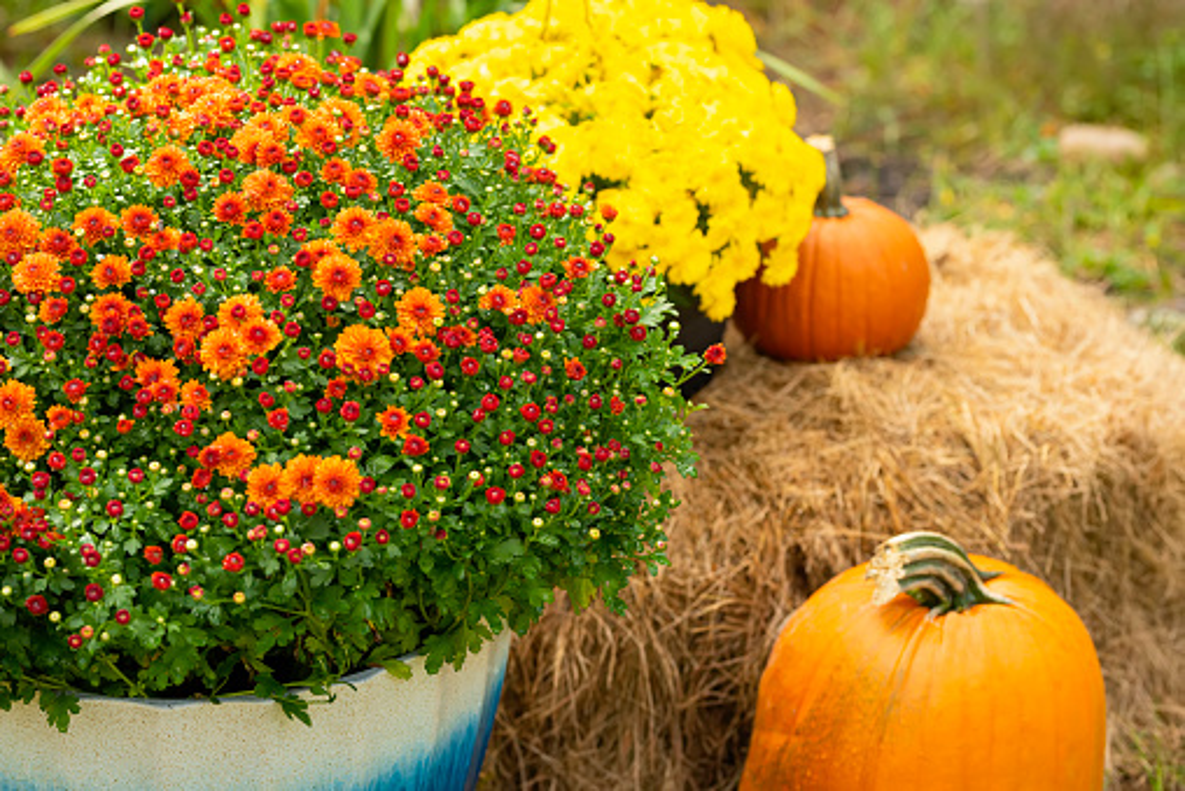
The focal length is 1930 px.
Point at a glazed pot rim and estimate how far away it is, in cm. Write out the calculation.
Pixel: (267, 701)
Edges: (80, 701), (509, 631)
Apparent size = sqrt((509 - 80)^2 + (701 - 631)^2) = 435 px
Real size ≈ 29.2 cm
Distance = focal length * real size / apparent size = 1930 * 29.2 / 435 = 129.6 cm
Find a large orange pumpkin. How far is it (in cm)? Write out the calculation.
Pixel: (840, 283)
Edges: (775, 355), (901, 218)
Apparent size = sqrt((901 - 775)^2 + (355 - 218)^2) = 186 px
Real size ≈ 18.1 cm
Distance = focal length * real size / apparent size = 1930 * 18.1 / 186 = 187.8 cm
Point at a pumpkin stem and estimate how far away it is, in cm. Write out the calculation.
Pixel: (929, 575)
Edges: (873, 558), (1011, 603)
Apparent size = sqrt((1011 - 873)^2 + (603 - 558)^2) = 145 px
Real size ≈ 11.3 cm
Distance = focal length * real size / apparent size = 1930 * 11.3 / 145 = 150.4 cm
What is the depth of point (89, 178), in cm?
133.6
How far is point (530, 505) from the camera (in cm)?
128.2
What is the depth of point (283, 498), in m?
1.22
